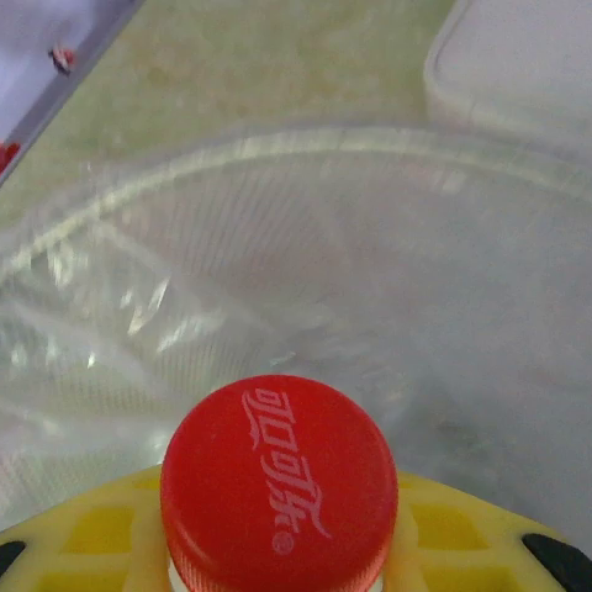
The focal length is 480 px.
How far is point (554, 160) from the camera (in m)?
0.321
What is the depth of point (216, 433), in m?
0.064
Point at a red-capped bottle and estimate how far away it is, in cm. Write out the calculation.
Position in the image: (280, 477)
Endpoints: (162, 483), (396, 483)
Apparent size = 396 - 162 = 234 px
True size: about 3.0 cm
Distance from the camera = focal length * true size / apparent size = 480 * 3.0 / 234 = 6.2 cm
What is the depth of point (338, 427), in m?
0.066
